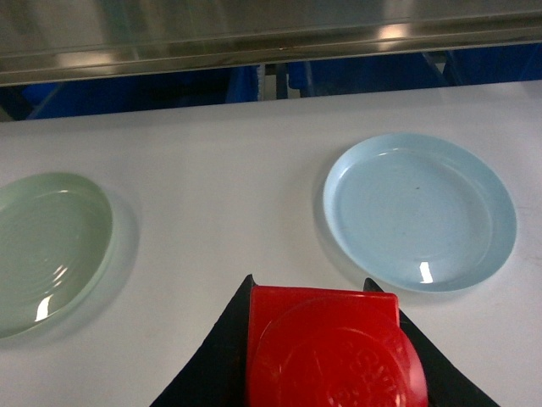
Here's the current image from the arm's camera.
> More than 9 inches wide: is that true of the pale blue plate?
no
> which is deeper the pale blue plate or the small red studded cube
pale blue plate
